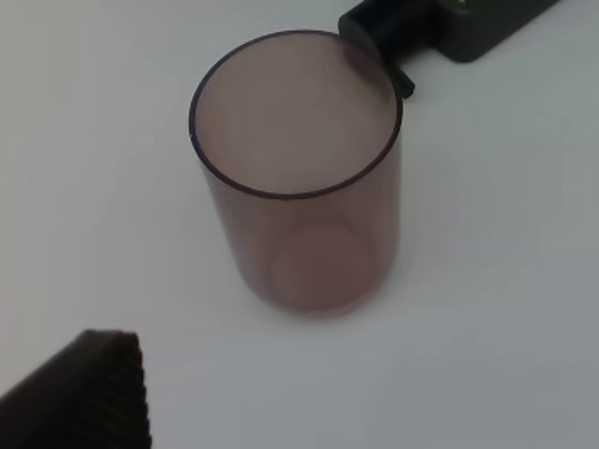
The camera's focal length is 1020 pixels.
The mauve cup: how wide (metres)? Tell me briefly.
0.064 metres, roughly.
Check the length of the mauve cup. Give it in metres. Tell me briefly.
Somewhere around 0.105 metres.
